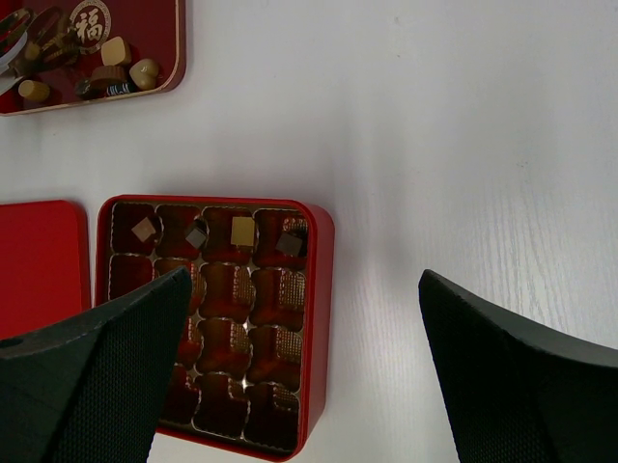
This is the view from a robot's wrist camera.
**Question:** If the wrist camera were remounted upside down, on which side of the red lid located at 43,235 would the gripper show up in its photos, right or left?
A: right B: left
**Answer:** B: left

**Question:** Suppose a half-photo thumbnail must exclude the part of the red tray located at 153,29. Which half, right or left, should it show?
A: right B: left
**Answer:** A: right

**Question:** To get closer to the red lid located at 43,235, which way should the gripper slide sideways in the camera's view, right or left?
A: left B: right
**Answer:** A: left

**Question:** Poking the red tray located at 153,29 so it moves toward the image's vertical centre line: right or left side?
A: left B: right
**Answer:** A: left

